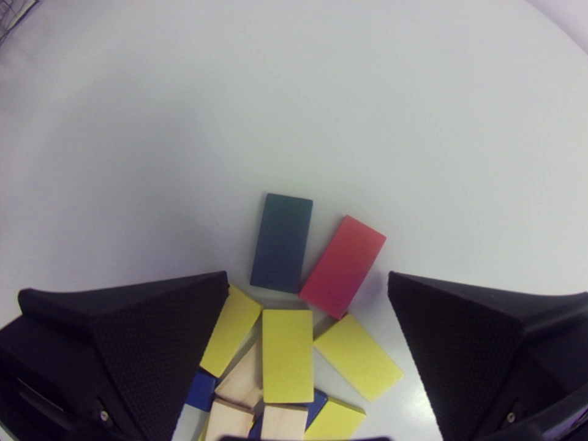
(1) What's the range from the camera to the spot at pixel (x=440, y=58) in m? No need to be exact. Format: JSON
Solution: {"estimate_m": 0.14}
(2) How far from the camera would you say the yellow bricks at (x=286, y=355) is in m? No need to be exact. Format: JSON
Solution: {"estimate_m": 0.11}
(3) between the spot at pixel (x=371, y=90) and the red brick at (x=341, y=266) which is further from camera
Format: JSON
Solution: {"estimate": "spot at pixel (x=371, y=90)"}
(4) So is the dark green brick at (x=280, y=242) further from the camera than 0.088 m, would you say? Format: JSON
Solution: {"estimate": true}
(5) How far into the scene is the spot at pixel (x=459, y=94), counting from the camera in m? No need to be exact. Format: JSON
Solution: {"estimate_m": 0.14}
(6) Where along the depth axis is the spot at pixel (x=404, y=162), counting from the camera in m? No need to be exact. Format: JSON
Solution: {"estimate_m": 0.13}
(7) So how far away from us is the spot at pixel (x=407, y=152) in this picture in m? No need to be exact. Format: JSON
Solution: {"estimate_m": 0.13}
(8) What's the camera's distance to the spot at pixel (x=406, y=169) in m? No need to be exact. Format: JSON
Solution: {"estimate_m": 0.13}
